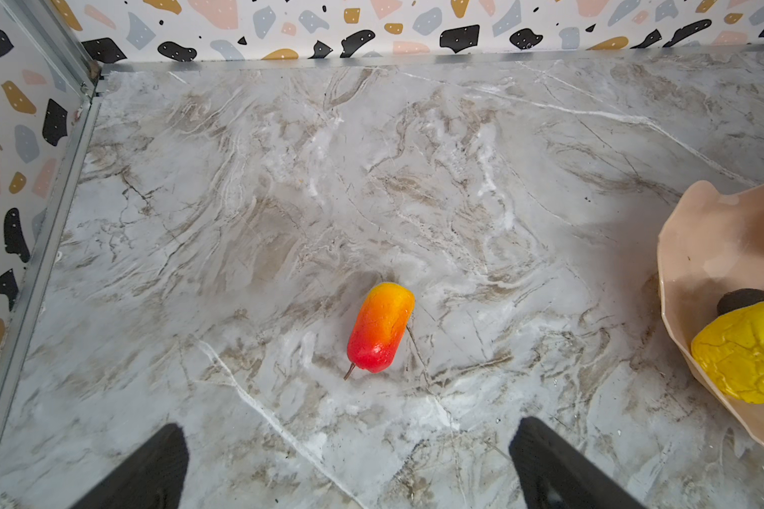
width of the table mango? In centimetres, please. A rough figure will do. Number only.
Answer: 4
